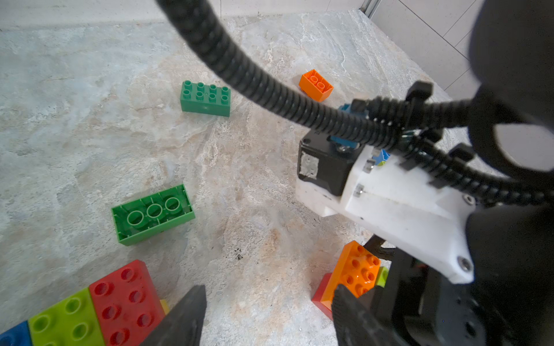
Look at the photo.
<question>Spin the picture half a turn in its own plane. Which side of the green brick at x=153, y=214 is the orange brick at x=314, y=85 on then, right or left?</question>
<answer>left</answer>
<question>A person faces the camera. To push the orange brick at x=314, y=85 toward the green brick at x=153, y=214, which way should they slide it, their left or right?</question>
<answer>right</answer>
